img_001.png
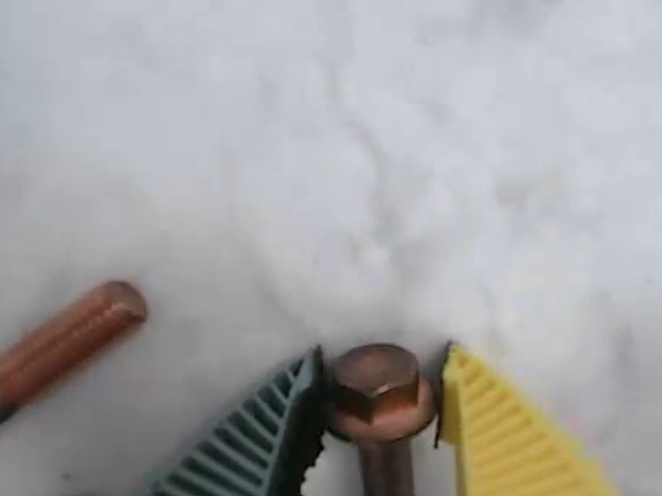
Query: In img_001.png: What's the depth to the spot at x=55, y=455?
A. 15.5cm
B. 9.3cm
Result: A.
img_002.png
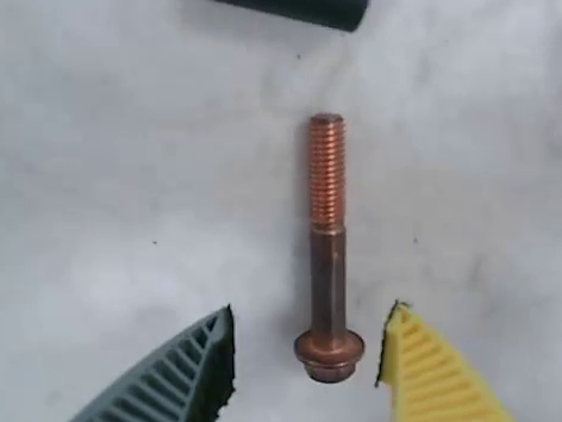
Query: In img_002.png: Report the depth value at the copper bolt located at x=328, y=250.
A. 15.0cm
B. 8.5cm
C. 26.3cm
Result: A.
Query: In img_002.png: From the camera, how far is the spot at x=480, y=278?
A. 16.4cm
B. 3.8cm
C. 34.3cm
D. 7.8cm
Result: A.
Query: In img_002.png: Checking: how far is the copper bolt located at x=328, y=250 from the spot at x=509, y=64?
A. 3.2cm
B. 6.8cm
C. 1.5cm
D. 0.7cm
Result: B.
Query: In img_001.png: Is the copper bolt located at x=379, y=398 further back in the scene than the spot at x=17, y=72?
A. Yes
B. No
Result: B.
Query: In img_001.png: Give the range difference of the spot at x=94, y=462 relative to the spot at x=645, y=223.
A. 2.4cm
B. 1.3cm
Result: A.
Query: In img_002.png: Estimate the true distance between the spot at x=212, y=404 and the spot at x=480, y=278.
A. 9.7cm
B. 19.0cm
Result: A.
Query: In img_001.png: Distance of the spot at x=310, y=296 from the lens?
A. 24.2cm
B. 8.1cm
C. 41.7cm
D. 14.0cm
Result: D.
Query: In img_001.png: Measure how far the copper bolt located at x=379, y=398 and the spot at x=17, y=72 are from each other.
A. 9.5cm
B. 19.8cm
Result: A.
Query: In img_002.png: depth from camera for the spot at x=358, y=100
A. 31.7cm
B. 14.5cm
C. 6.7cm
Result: B.
